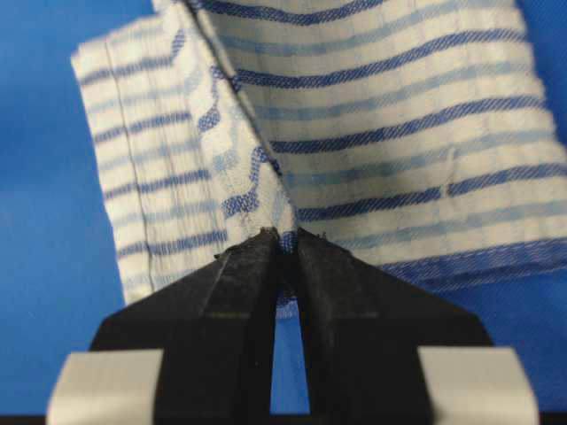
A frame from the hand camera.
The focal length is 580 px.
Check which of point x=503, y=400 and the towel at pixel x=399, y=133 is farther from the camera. Comparing how far point x=503, y=400 and the towel at pixel x=399, y=133 are from the camera, the farther is the towel at pixel x=399, y=133.
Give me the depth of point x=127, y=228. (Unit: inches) The camera sees point x=127, y=228 at a depth of 9.3 in.
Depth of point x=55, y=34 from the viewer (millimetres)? In this image, the depth of point x=55, y=34 is roughly 258 mm.
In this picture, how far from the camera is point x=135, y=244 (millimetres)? Along the camera's viewing axis, point x=135, y=244 is 232 mm out.
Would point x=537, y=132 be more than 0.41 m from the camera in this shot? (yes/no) No
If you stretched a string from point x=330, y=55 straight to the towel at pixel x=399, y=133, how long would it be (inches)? As the crow flies, point x=330, y=55 to the towel at pixel x=399, y=133 is 1.6 in.
